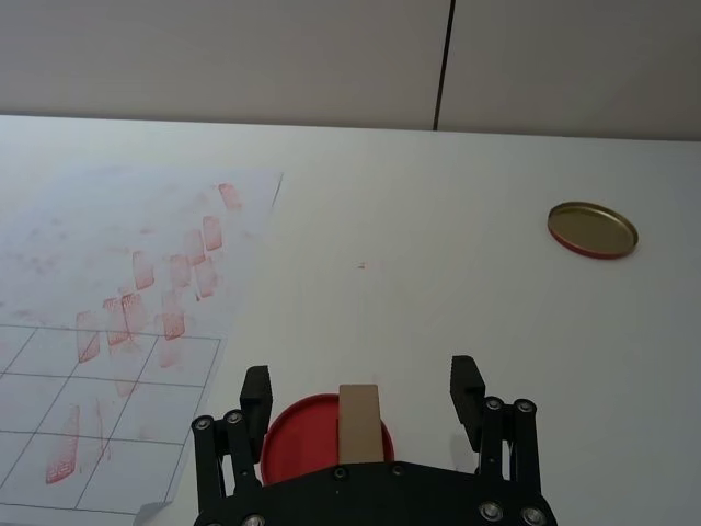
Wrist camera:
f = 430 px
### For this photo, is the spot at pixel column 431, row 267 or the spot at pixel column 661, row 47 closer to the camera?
The spot at pixel column 431, row 267 is closer.

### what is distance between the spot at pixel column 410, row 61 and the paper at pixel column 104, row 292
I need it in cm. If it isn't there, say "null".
33.4 cm or so.

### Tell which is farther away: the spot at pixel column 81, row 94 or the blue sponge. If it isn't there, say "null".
null

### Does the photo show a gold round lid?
Yes.

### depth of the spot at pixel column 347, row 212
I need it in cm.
It's 36.2 cm away.

